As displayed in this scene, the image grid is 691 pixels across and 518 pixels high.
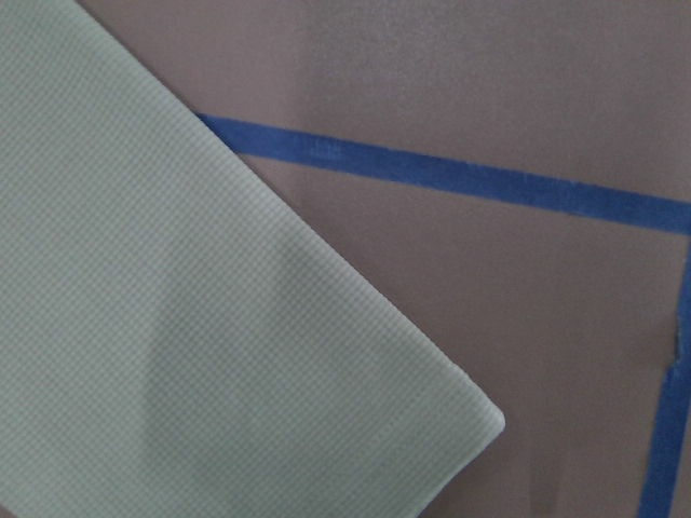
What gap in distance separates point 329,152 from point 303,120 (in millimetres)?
13

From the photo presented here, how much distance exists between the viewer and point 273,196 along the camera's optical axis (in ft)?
0.511

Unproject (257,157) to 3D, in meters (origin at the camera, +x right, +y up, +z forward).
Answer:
(-0.028, 0.032, 0.157)

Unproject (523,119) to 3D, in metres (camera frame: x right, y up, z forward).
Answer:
(0.055, 0.043, 0.157)

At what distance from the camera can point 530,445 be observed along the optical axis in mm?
158

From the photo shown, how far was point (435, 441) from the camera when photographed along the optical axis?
154 mm

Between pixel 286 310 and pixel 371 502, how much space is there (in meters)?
0.065

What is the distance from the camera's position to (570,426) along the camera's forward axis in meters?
0.157

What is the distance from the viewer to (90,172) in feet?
0.512

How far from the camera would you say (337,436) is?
15.6 centimetres

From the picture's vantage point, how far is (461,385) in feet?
0.506

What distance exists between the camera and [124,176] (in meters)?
0.156

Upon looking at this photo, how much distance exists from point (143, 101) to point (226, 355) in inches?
3.28

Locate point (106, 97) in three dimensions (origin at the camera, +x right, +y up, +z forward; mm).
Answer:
(-75, 50, 155)

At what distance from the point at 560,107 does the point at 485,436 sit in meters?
0.105

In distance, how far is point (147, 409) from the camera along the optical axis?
0.514 ft

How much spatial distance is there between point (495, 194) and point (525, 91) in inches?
1.34

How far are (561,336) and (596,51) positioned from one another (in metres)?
0.090
